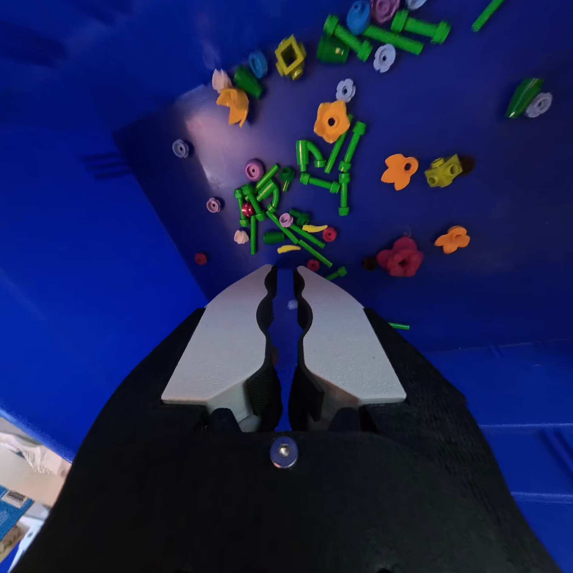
lens-to-point at (x=329, y=269) distance ... 14.2 centimetres.
dist the point at (x=161, y=378) to the point at (x=289, y=0) ... 12.3 centimetres.
camera-to-point at (x=161, y=378) distance ... 6.8 centimetres.
Euclidean distance the point at (x=162, y=197) to the point at (x=405, y=301) ... 15.4 centimetres.
d(the point at (x=475, y=341), the point at (x=329, y=269)) ... 10.5 centimetres.
more distant of the point at (x=289, y=0) / the point at (x=366, y=220) ... The point at (x=366, y=220).
distance camera to the point at (x=405, y=301) ... 14.6 centimetres.
the point at (x=162, y=197) range from camera ... 13.5 centimetres.
